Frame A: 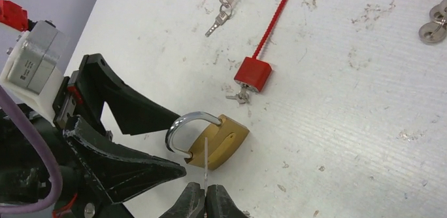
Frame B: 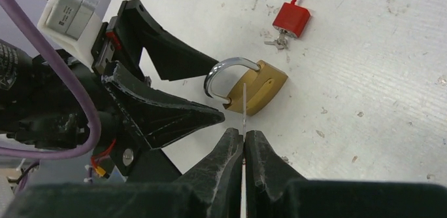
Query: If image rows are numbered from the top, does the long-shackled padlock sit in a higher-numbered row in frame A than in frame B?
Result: yes
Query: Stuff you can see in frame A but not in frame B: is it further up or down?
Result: up
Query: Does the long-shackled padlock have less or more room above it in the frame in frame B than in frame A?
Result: less
